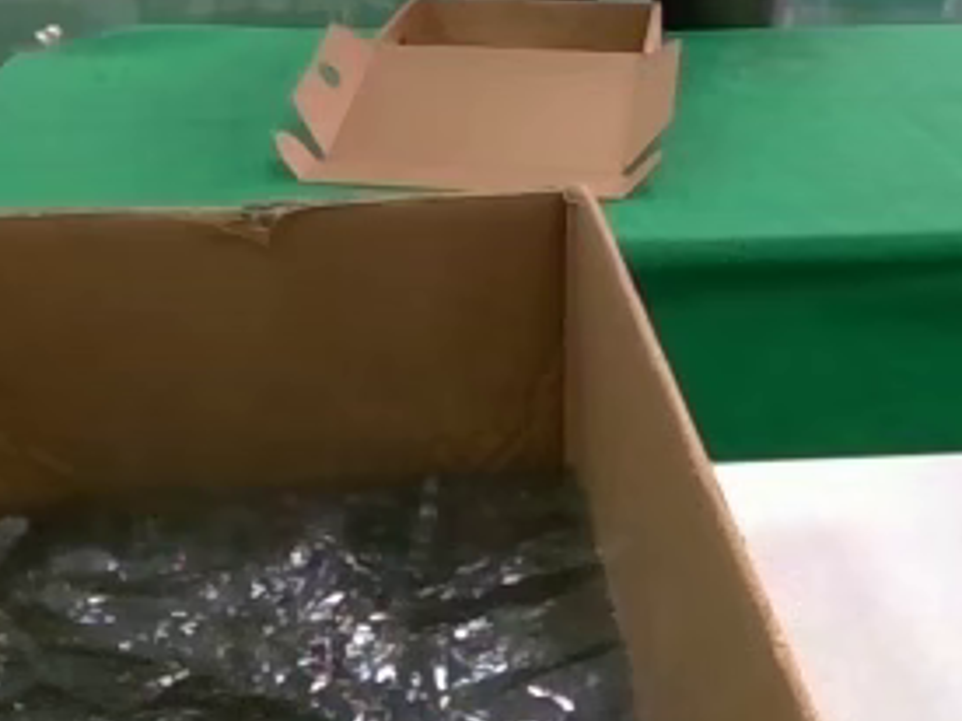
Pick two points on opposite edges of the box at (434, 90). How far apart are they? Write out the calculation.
Actual size ~ 29.5 cm
Edges: (301, 84), (672, 103)
Size in the image = sqrt((672 - 301)**2 + (103 - 84)**2) = 371 px
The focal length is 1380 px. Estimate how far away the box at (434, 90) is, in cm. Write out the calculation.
Distance from the camera = focal length * actual size / size in the image = 1380 * 29.5 / 371 = 109.7 cm
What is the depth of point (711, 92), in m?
1.24
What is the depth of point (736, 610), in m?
0.27
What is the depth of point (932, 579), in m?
0.53
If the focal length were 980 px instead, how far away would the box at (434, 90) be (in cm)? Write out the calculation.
Distance from the camera = focal length * actual size / size in the image = 980 * 29.5 / 371 = 77.9 cm
